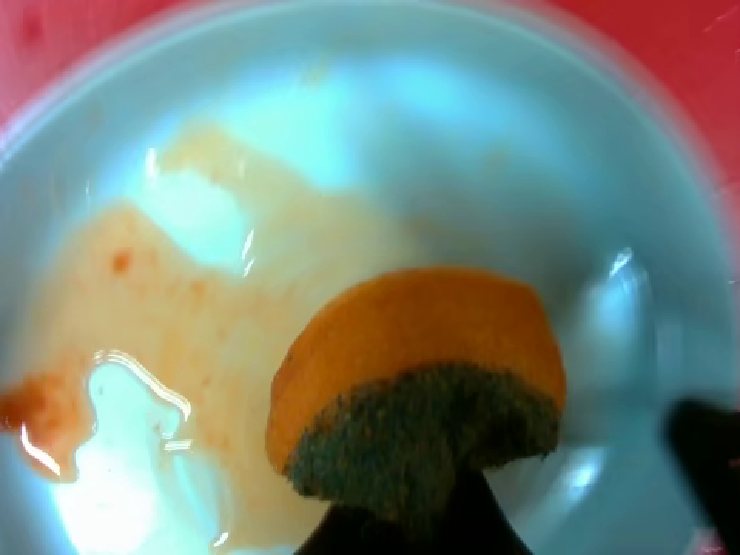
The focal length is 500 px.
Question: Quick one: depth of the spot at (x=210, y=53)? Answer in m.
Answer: 0.101 m

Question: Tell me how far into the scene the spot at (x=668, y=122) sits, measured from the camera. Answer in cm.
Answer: 12.8 cm

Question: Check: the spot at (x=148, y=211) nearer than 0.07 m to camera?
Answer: No

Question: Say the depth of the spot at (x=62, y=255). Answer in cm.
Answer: 10.6 cm

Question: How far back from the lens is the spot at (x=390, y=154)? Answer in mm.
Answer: 109 mm

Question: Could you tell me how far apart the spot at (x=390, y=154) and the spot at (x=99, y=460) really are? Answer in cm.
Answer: 9.0 cm

